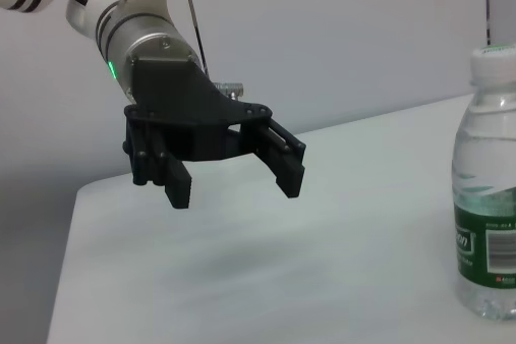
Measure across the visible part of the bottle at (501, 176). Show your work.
Actual size ≈ 18.2 cm
Endpoints: (501, 45), (501, 320)
Size in the image = 320 - 45 = 275 px
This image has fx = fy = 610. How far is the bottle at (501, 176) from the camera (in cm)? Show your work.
Distance from the camera = focal length · actual size / size in the image = 610 · 18.2 / 275 = 40.4 cm
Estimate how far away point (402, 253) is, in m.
0.525
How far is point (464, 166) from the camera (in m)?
0.395
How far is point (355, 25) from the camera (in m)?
0.837
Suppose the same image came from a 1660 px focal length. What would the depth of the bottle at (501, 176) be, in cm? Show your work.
Distance from the camera = focal length · actual size / size in the image = 1660 · 18.2 / 275 = 109.9 cm
